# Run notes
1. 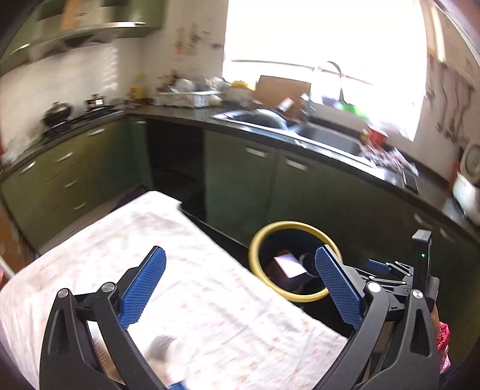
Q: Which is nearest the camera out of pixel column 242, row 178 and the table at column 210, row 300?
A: the table at column 210, row 300
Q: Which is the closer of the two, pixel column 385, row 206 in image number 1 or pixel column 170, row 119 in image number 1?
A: pixel column 385, row 206 in image number 1
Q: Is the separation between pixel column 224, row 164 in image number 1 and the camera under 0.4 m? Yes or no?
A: no
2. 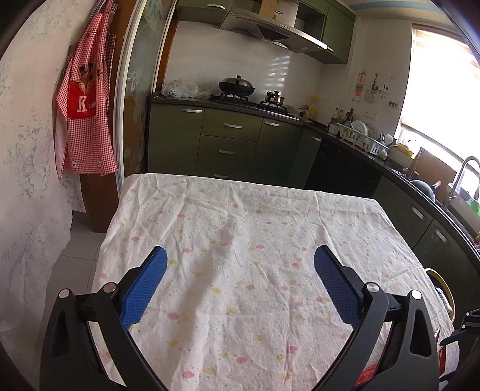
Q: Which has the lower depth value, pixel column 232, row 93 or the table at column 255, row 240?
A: the table at column 255, row 240
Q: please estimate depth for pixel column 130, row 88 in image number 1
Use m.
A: about 1.524 m
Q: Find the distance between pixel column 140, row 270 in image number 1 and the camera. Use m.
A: about 0.079 m
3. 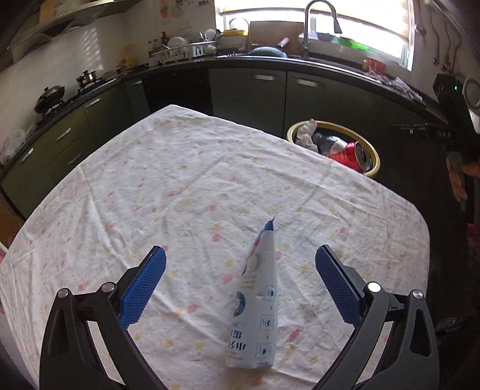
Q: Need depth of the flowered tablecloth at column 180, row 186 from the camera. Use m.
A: about 0.231 m
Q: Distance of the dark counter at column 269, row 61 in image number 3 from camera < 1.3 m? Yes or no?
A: yes
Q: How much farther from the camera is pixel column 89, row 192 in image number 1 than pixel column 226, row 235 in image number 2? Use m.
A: 0.925 m
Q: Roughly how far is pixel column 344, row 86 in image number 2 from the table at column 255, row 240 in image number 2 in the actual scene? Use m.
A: about 2.075 m
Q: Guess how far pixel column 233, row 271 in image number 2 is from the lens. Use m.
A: about 0.202 m
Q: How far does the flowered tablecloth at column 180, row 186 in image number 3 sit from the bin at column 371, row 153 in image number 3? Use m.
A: about 0.436 m
